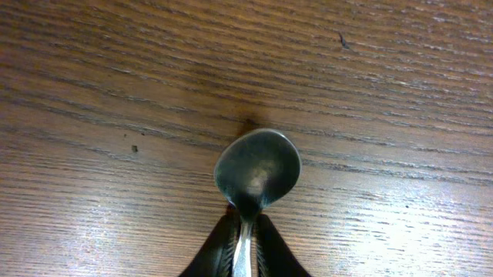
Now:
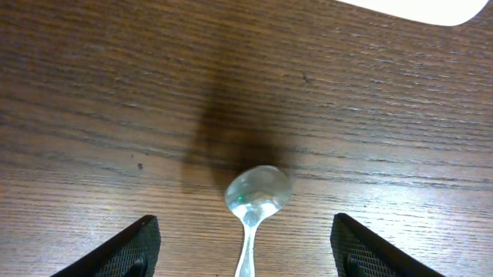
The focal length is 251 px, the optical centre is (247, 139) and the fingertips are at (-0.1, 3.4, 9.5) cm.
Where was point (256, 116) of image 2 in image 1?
[278, 89]
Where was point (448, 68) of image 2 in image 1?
out of view
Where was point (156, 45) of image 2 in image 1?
out of view
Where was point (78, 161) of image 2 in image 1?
[59, 140]
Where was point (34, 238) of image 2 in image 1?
[8, 233]
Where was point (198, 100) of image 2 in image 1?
[207, 66]
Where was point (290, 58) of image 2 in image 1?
[324, 14]
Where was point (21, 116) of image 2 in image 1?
out of view
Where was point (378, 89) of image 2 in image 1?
[434, 58]
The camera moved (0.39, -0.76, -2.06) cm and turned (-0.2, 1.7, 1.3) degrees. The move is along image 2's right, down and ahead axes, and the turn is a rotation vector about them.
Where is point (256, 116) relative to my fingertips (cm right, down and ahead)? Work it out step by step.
In image 1: (278, 89)
Lens distortion: small
Without the rotation = (278, 89) rotated by (0.2, -1.7, -1.3) degrees = (269, 88)
Parallax in y = 88 − 116 = -28 px
Pixels from centre = 88 − 139 = -51 px
Depth = (focal length × move down − pixels from centre × move ahead) / parallax = (251 × (-0.76) − (-51) × (-2.06)) / (-28) = (-190.76 − 105.06) / (-28) = -295.82 / (-28) = 10.6 cm
Right of the camera = (x − centre x) × depth / focal length = (256 − 247) × 10.6 / 251 = 0.4 cm
Down from the camera = (y − centre y) × depth / focal length = (116 − 139) × 10.6 / 251 = -1.0 cm
Offset = (right, down, depth) − fingertips = (0.4, -1.0, 10.6) − (-0.1, 3.4, 9.5) = (0.5, -4.4, 1.1) cm
Is that point where the fingertips would close? no
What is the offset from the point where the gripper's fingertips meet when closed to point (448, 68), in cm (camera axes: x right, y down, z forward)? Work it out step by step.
In image 1: out of view, so can't triangulate
Estimated depth ≈ 10.4 cm
Right of the camera ≈ 8.5 cm
Down from the camera ≈ -3.0 cm
Offset = (right, down, depth) − fingertips = (8.5, -3.0, 10.4) − (-0.1, 3.4, 9.5) = (8.6, -6.4, 0.9) cm
Is that point where the fingertips would close? no
